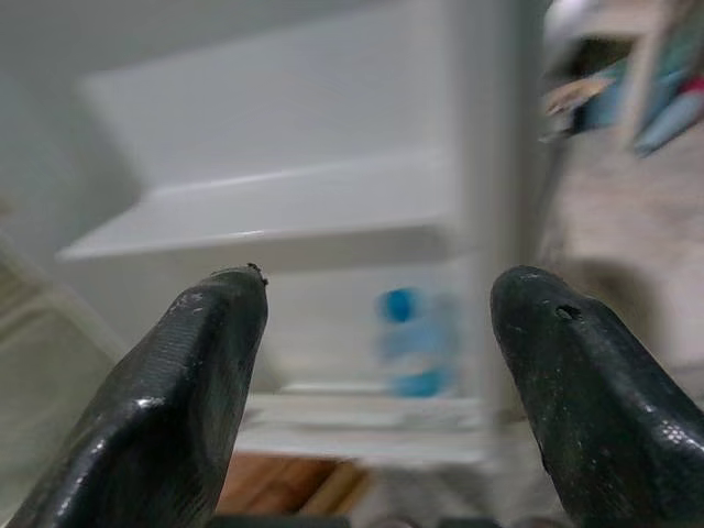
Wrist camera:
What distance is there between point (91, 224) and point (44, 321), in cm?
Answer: About 12.4 cm
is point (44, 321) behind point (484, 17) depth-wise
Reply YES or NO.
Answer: YES
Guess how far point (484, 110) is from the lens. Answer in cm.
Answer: About 22.1 cm
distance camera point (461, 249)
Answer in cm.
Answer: About 27.8 cm
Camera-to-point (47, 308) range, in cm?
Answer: About 43.4 cm
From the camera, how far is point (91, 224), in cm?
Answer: About 39.1 cm
